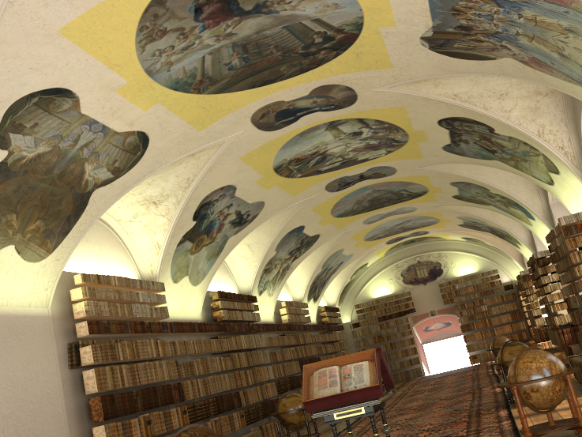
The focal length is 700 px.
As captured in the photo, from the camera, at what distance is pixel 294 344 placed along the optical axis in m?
29.5

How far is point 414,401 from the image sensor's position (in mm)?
24132

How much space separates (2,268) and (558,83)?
10221 mm

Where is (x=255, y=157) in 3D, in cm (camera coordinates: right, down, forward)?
(-90, -154, 1772)

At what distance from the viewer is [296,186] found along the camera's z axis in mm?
21571

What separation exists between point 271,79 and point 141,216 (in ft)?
18.3

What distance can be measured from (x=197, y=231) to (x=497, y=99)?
8.53m

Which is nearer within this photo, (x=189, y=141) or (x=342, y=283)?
(x=189, y=141)

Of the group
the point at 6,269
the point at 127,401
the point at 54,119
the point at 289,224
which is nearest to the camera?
the point at 54,119

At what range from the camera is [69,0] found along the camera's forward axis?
368 inches

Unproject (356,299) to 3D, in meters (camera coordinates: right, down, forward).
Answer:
(3.95, 4.90, 42.32)

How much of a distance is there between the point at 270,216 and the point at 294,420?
6.97 metres

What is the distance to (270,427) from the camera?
2157 centimetres

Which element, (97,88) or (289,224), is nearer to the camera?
(97,88)

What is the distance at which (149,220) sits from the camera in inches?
690

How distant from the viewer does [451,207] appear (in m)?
30.3

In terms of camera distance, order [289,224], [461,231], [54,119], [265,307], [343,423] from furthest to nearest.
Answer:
[461,231] → [265,307] → [289,224] → [343,423] → [54,119]

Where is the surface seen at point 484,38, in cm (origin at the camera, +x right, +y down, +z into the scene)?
(324, -301, 1169)

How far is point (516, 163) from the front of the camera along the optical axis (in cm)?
1895

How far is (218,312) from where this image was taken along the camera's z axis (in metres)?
21.6

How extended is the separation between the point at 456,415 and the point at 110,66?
11519 millimetres

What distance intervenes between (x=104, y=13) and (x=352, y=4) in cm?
389
